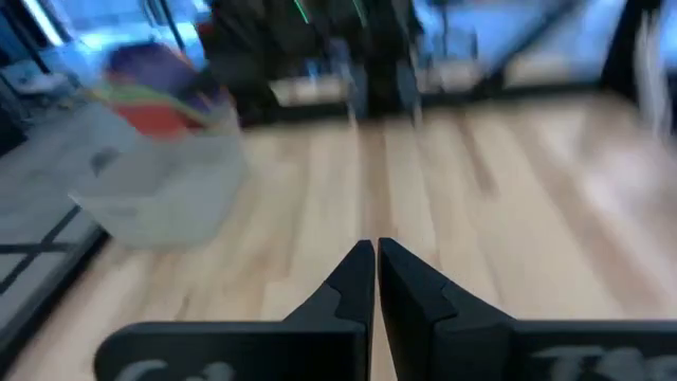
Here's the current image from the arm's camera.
<question>camera to the spot at (x=414, y=181) distance pls
I need it in centimeters.</question>
<answer>44.6 cm</answer>
<question>The spot at (x=455, y=94) is further than the spot at (x=264, y=57) by how much? I need it in centimeters.</question>
<answer>28.1 cm</answer>
<question>Need depth of the spot at (x=32, y=19) from the camera. I need it in centimeters.</question>
<answer>366.7 cm</answer>
<question>What's the depth of the spot at (x=491, y=205) in this frame? I need it in centimeters.</question>
<answer>39.4 cm</answer>
<question>How far from the camera would you say the spot at (x=643, y=73) is? I need it in centimeters.</question>
<answer>47.6 cm</answer>
<question>How far away does the spot at (x=353, y=104) sit from the point where this was shot? I need it in centimeters.</question>
<answer>57.6 cm</answer>
